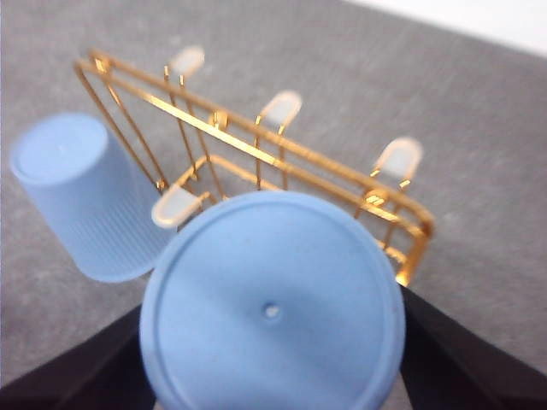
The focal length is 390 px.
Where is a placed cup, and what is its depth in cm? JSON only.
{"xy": [82, 196], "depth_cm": 22.2}
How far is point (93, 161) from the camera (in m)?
0.216
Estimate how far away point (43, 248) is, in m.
0.360
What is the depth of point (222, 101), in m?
0.449
